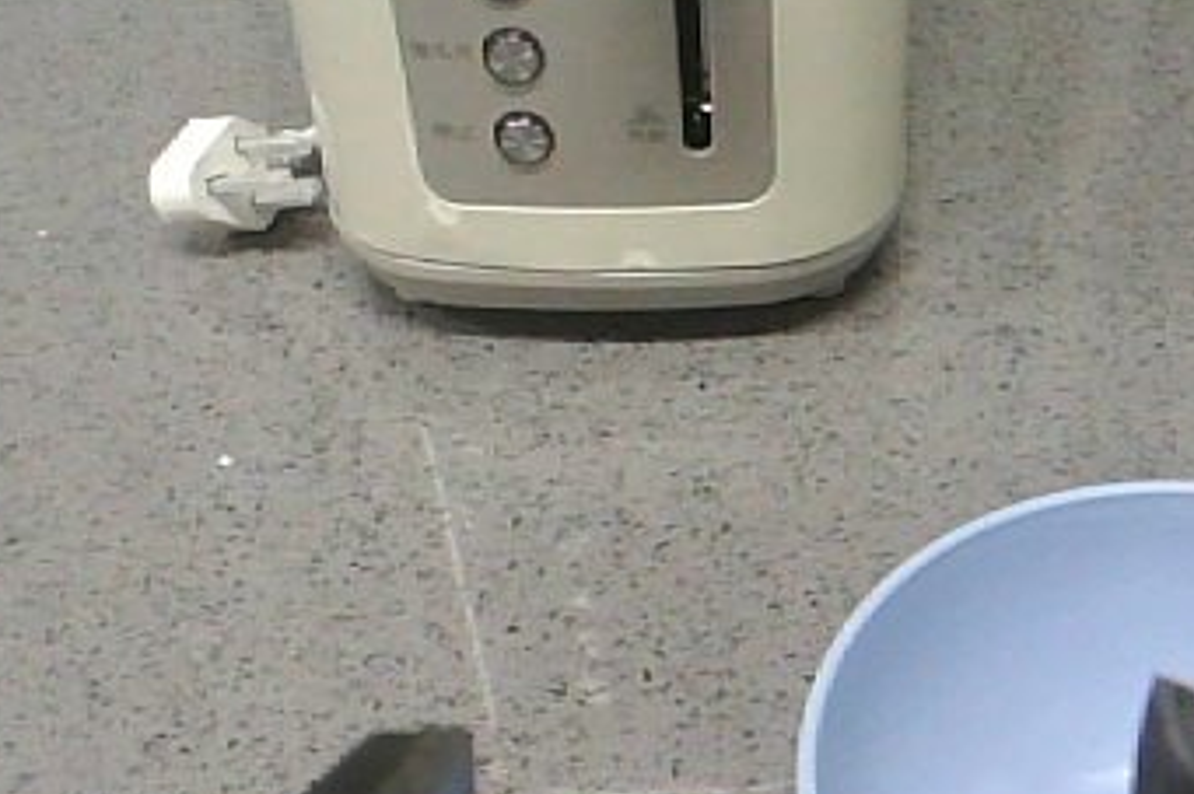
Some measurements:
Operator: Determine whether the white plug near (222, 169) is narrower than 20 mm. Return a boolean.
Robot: False
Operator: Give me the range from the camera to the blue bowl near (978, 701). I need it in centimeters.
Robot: 30.8 cm
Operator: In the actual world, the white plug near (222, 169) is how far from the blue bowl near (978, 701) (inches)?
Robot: 10.5 in
